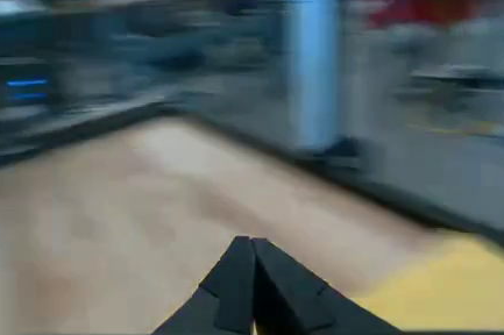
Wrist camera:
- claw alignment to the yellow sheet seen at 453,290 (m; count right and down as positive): (0.162, 0.108)
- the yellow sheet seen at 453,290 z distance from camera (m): 0.276
